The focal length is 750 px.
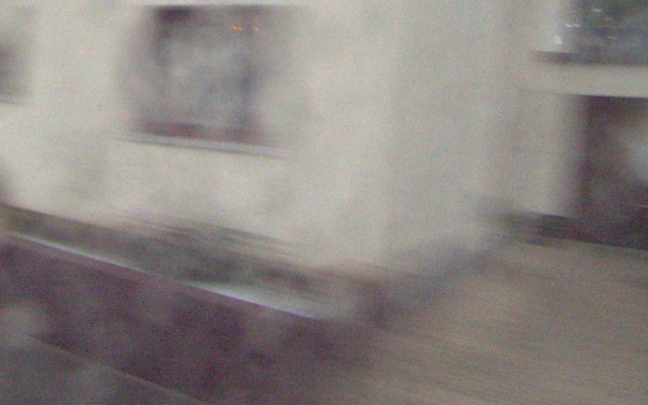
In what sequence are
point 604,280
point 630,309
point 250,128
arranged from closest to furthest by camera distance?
point 250,128 → point 630,309 → point 604,280

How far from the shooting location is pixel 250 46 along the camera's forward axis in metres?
6.27

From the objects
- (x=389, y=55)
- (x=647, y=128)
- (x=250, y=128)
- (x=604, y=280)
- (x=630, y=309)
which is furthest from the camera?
(x=647, y=128)

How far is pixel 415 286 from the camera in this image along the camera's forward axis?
18.7 ft

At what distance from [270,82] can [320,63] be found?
1.69 ft

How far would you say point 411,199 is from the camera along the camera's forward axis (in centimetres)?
551

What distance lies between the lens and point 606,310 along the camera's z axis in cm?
766

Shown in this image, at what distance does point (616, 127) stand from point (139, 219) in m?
8.29

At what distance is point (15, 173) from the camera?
22.3ft

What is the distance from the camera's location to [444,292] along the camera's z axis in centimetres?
681

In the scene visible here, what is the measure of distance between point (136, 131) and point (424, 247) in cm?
260

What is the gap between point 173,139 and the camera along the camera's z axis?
6.26 meters

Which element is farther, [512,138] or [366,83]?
[512,138]

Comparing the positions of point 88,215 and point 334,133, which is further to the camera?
point 88,215

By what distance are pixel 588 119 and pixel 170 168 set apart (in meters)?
8.01

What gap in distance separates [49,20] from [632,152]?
8877mm

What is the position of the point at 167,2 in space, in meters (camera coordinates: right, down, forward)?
(-1.31, -1.62, 6.15)

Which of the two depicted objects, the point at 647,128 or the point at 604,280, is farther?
the point at 647,128

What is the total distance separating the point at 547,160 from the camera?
1241cm

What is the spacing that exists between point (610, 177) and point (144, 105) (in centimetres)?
810

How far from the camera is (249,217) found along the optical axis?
594cm

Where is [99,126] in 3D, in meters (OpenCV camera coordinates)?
(-1.99, -0.64, 6.46)

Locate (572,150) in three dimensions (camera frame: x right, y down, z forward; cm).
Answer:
(370, -80, 1228)
